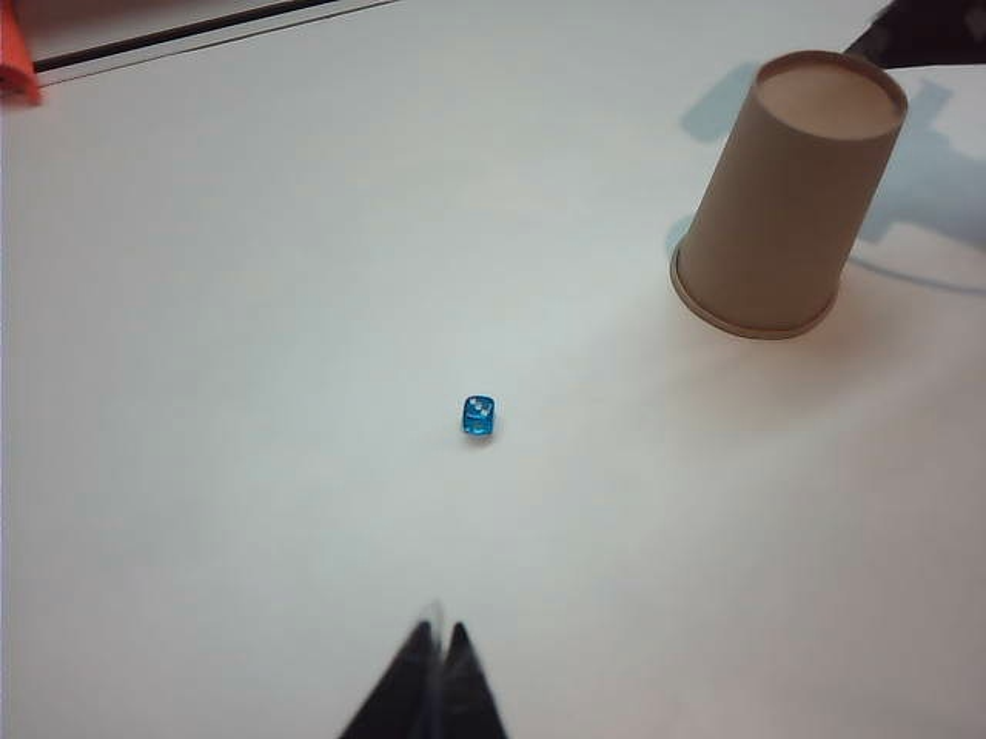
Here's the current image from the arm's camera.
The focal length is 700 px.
(1) how do i move the hand so it points straight at the orange cloth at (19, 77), left/right and up/down
Solution: Left: 26.3 cm, up: 3.5 cm
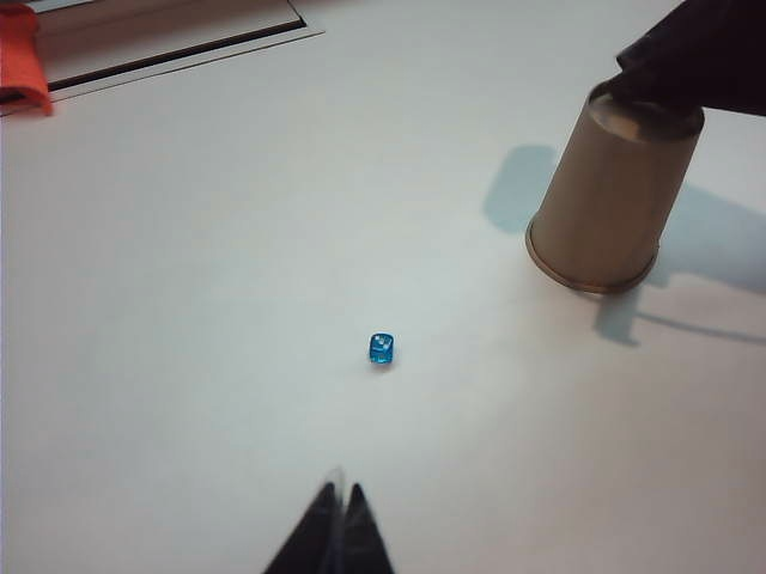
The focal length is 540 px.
(2) how do i move the hand so it points straight at the orange cloth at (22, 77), left/right and up/down
Solution: Left: 26.9 cm, up: 2.2 cm
